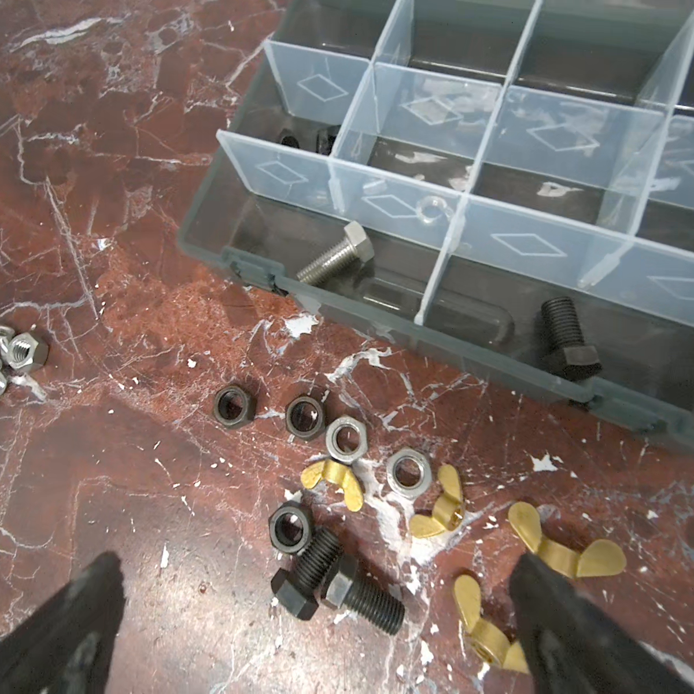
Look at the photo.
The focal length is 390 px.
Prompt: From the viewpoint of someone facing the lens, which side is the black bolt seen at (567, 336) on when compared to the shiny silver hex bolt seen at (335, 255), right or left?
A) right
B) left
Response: B

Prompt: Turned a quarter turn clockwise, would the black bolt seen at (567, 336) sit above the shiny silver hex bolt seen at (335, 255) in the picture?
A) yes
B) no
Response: B

